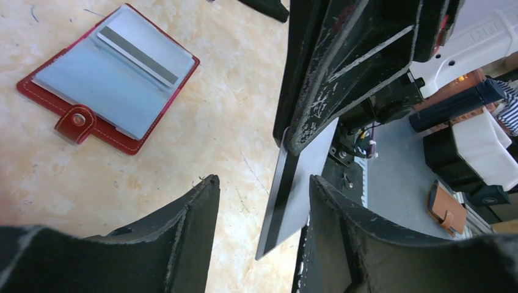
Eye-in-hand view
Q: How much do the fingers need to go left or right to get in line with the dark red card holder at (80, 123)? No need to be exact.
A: 6 inches left
